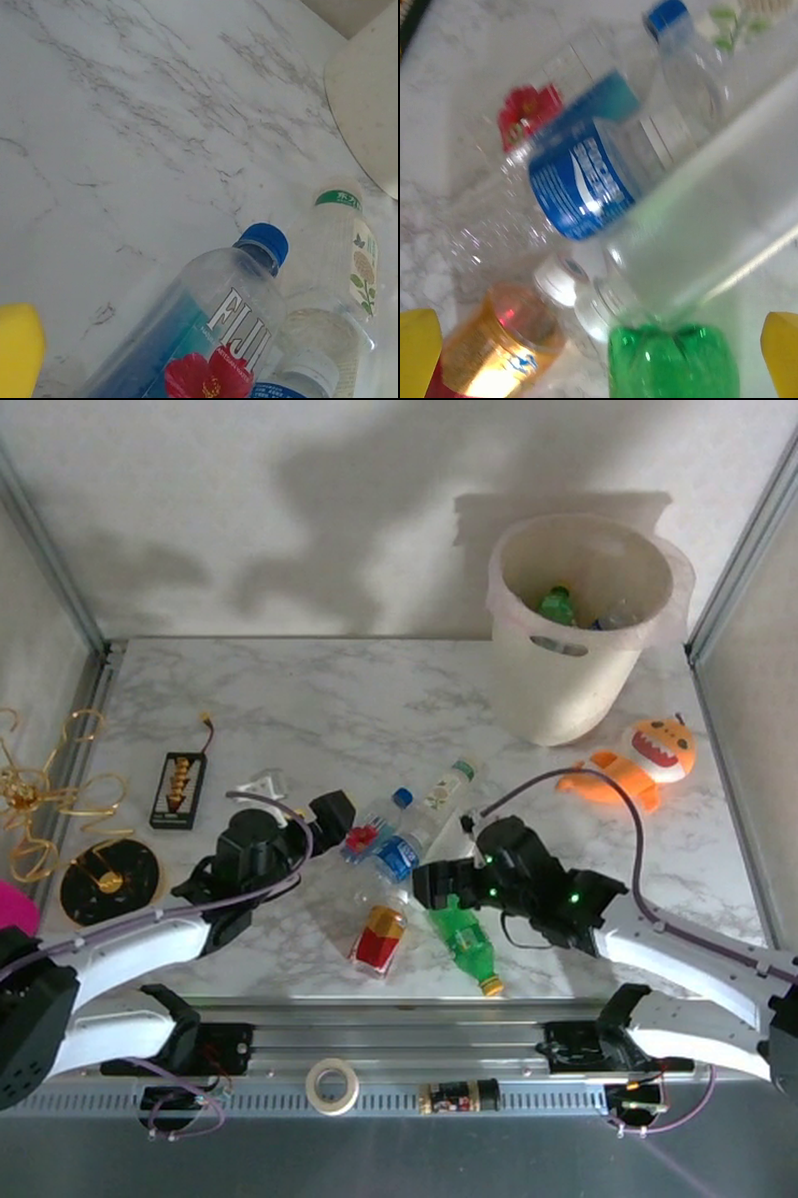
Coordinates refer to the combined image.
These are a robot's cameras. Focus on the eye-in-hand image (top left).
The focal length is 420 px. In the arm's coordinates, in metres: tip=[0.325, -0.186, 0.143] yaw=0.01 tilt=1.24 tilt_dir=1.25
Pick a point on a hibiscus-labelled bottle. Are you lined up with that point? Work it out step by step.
Hibiscus-labelled bottle: pixel (213, 345)
Spot straight below the gripper: (39, 392)
Offset right in the image ≈ 0.049 m
Offset up in the image ≈ 0.020 m
Image right, in the arm's axes = (cos(yaw), sin(yaw)) = (cos(0.01), sin(0.01)) = (1.000, 0.010)
Image up, in the arm's axes = (-sin(yaw), cos(yaw)) = (-0.010, 1.000)
Move = offset right · image right + offset up · image up = 0.049 · (1.000, 0.010) + 0.020 · (-0.010, 1.000) = (0.049, 0.020) m
New position = tip + move = (0.325, -0.186) + (0.049, 0.020) = (0.374, -0.166) m
Distance to move = √(0.049² + 0.020²) = 0.053 m
Lined up (within 0.02 m)? 0.053 ≥ 0.02, so no
